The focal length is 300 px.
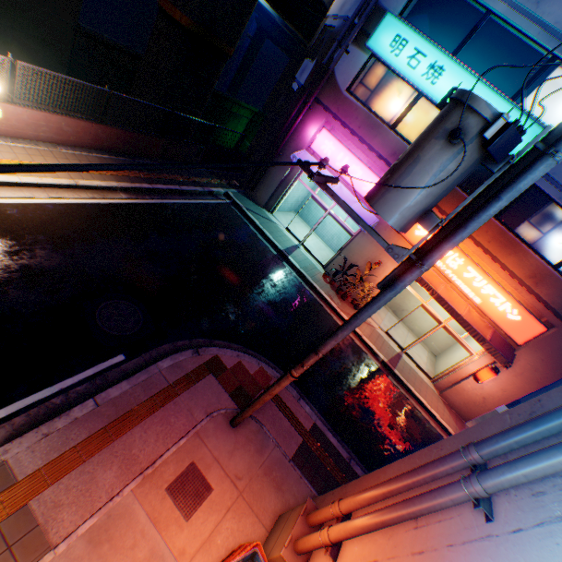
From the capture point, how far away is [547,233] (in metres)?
11.1

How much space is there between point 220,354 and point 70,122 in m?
8.90

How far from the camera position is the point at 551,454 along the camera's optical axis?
9.35ft

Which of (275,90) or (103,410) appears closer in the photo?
(103,410)

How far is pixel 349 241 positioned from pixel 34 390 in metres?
12.8

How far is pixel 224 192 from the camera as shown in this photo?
15.0 m

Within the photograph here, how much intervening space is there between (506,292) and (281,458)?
10.7 m

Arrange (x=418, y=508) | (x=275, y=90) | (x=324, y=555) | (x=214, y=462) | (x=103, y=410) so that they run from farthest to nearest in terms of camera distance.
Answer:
(x=275, y=90) → (x=214, y=462) → (x=103, y=410) → (x=324, y=555) → (x=418, y=508)

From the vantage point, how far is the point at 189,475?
18.7ft

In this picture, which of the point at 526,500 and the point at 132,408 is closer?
the point at 526,500

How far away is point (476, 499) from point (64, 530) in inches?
217

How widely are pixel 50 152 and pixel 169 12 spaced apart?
7006 mm

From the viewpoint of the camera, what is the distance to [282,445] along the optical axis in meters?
7.29

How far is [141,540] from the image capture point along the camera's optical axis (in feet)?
15.5

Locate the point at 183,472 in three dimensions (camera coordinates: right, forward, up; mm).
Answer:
(-1850, 5668, -3633)

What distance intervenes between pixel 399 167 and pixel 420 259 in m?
1.28

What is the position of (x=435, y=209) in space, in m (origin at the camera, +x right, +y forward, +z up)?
(6.41, 12.17, 2.96)

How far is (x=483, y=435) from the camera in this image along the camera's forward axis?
4.29m

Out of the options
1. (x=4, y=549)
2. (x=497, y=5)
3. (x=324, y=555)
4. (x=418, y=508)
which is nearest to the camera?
(x=418, y=508)

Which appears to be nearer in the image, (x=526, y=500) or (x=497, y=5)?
(x=526, y=500)

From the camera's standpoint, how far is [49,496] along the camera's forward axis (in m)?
4.46

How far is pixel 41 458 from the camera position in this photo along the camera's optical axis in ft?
15.3

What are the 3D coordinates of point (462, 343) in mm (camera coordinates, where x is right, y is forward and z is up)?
(8171, 13232, -2806)
